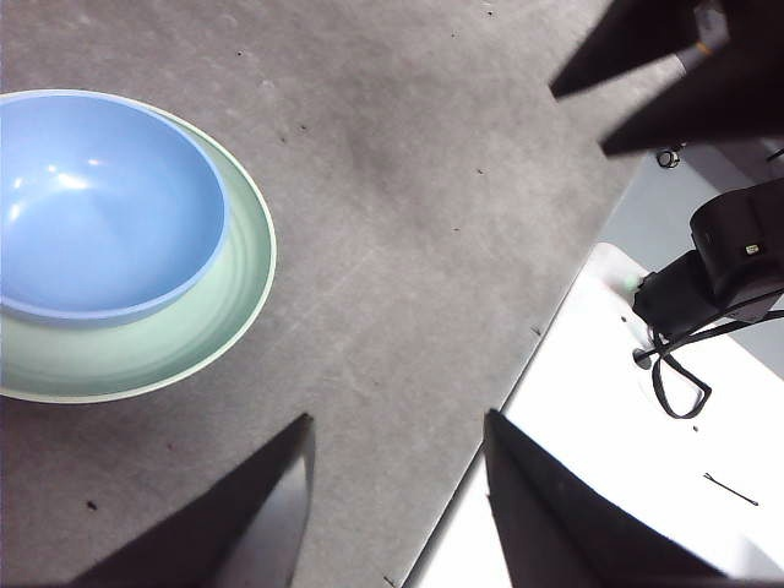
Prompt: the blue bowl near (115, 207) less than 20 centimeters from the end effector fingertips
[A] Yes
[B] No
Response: B

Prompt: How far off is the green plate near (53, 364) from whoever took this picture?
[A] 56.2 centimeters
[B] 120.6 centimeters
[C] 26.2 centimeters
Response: C

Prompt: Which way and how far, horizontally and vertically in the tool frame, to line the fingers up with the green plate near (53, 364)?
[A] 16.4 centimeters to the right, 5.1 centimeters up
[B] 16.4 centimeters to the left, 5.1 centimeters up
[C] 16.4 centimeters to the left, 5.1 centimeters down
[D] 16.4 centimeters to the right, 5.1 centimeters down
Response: C

